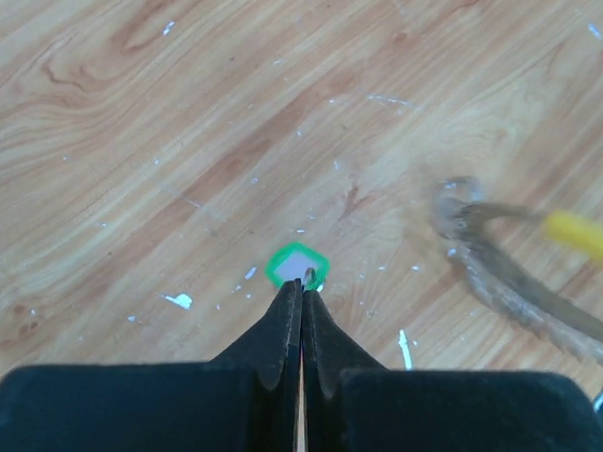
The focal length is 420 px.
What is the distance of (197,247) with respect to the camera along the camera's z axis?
0.24 meters

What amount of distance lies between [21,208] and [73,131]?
51 millimetres

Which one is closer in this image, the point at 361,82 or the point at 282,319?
the point at 282,319

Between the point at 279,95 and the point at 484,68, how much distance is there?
0.14 m

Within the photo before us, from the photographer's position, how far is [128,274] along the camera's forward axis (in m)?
0.23

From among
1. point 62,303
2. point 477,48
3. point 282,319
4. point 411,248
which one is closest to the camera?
point 282,319

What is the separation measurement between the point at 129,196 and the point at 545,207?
0.26 meters

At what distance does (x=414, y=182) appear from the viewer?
0.870 feet

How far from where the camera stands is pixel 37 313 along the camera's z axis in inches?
8.85

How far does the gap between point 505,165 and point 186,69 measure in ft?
0.69

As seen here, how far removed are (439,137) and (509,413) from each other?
260 mm

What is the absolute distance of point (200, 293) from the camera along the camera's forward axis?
0.783 ft

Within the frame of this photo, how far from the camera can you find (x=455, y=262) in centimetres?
26.4

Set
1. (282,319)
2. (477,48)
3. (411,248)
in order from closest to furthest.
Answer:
(282,319), (411,248), (477,48)

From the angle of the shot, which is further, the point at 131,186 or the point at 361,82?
the point at 361,82

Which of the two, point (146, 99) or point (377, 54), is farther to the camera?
point (377, 54)

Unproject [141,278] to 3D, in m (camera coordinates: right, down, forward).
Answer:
(-0.090, 0.030, 0.235)

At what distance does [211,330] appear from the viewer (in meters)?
0.24

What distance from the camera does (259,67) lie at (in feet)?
0.85

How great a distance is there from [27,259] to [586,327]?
0.34 m

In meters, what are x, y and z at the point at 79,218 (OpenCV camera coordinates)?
(-0.123, -0.004, 0.233)

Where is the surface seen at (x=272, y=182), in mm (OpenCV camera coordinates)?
(-17, -25, 252)

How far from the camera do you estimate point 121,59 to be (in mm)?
246
